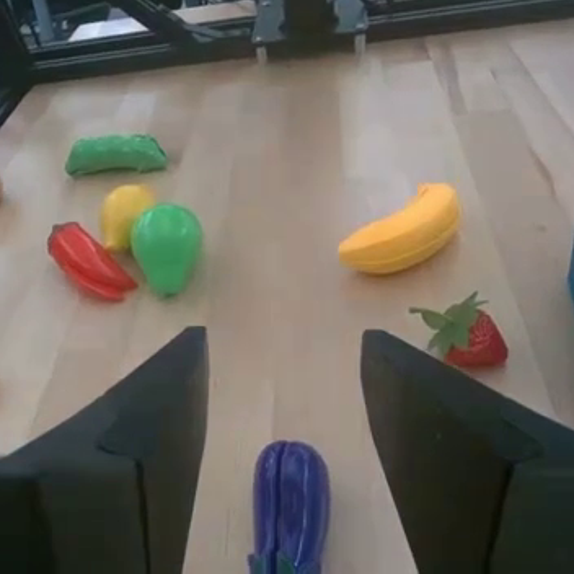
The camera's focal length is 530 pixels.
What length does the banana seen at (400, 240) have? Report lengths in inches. 3.2 inches
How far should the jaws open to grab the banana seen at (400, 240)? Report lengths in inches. 1.3 inches
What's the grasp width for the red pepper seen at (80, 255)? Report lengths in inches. 1.2 inches
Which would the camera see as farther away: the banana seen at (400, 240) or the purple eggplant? The banana
